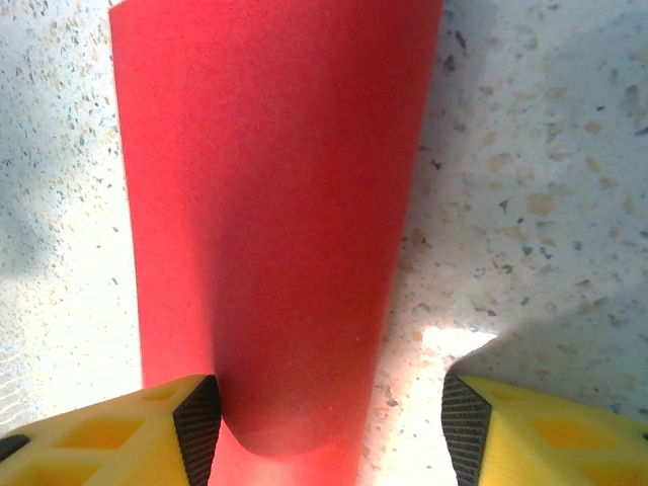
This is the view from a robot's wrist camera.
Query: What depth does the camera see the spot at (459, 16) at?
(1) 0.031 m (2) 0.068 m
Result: 2
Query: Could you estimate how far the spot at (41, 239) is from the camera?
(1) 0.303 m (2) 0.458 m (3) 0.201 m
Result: 3
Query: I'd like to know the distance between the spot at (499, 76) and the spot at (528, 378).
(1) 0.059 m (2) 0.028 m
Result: 1
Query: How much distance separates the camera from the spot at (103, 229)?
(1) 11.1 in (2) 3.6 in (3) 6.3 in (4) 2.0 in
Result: 3
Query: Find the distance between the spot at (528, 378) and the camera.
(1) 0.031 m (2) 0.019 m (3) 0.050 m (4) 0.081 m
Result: 4
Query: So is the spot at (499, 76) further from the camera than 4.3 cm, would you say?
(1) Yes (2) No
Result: 1
